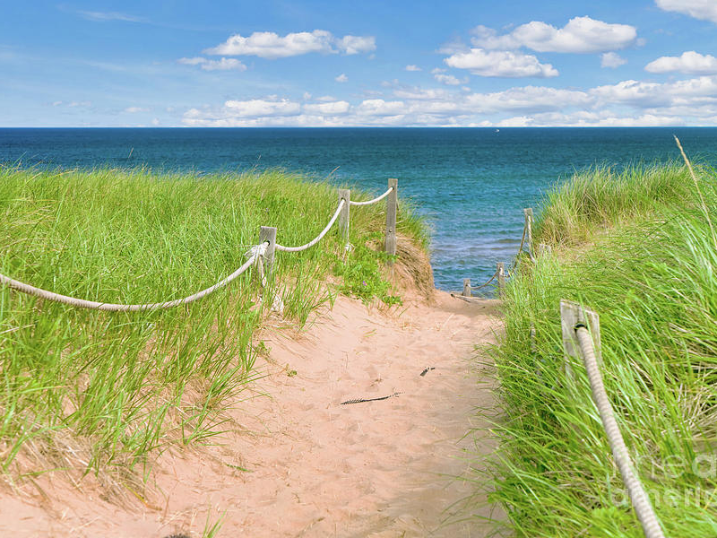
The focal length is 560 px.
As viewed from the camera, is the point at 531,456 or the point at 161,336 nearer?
the point at 531,456

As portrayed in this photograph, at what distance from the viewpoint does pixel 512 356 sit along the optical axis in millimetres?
4200

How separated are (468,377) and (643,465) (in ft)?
10.3

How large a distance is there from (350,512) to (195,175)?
8.32 metres

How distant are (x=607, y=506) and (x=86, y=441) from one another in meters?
2.56

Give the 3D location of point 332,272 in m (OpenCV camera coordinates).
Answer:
(-0.36, 0.04, 7.60)

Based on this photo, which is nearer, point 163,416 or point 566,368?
point 566,368

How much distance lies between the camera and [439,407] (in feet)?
15.6

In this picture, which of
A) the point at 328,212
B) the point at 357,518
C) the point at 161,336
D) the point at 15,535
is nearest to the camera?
the point at 15,535

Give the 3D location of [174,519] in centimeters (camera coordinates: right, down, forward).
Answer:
(-100, 137, 309)

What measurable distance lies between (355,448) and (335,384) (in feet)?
4.01

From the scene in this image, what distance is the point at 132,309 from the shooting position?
144 inches

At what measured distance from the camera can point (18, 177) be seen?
706 centimetres

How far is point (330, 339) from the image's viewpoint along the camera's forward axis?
619 cm

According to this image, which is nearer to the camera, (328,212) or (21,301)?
(21,301)

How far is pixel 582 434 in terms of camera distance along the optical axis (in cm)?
245

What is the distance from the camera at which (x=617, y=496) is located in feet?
7.19

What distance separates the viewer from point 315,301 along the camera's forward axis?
21.7 ft

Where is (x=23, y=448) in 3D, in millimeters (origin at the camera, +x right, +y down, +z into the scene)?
(-1618, 869, 2762)

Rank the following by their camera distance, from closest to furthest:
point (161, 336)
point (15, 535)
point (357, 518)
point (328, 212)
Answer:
point (15, 535) → point (357, 518) → point (161, 336) → point (328, 212)

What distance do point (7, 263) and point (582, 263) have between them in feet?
14.5

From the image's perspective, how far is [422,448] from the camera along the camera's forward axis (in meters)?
4.04

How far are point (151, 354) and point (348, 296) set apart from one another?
3.83m
